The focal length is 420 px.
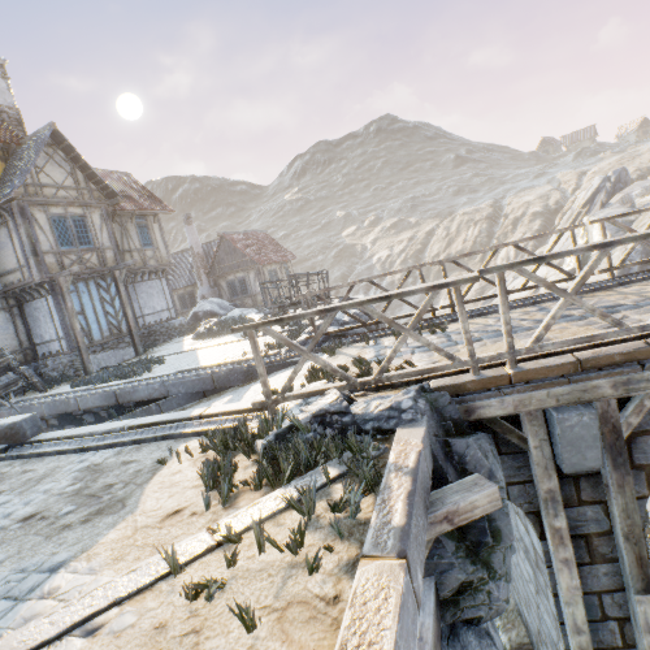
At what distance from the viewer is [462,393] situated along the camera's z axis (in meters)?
4.96

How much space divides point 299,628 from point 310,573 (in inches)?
14.7

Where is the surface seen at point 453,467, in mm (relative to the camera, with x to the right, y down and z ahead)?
(1276, 1427, 4365)

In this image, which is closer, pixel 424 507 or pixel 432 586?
pixel 424 507

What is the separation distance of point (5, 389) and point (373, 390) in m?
13.1

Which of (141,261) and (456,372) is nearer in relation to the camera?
(456,372)

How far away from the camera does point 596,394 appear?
476 cm

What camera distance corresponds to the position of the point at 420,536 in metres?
3.06

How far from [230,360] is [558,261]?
109 ft

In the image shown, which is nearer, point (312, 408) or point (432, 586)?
point (432, 586)

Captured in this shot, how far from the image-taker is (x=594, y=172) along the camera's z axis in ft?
188

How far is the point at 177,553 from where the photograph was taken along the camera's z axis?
315 cm

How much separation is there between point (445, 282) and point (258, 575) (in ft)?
11.3

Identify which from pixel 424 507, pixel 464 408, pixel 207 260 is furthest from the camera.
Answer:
pixel 207 260

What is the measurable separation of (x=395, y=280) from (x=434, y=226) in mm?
16775

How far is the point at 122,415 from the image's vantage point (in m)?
11.3

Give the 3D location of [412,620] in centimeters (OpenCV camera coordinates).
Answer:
(48, 164, 244)

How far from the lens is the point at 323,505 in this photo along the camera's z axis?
342 centimetres

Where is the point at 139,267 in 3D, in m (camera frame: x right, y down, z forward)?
(-9.56, -3.00, 20.70)

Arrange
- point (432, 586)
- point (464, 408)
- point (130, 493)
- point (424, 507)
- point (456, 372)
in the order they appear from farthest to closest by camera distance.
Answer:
point (456, 372)
point (464, 408)
point (130, 493)
point (432, 586)
point (424, 507)

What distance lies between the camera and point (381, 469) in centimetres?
364

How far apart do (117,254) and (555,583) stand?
1880 centimetres

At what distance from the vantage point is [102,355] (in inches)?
666
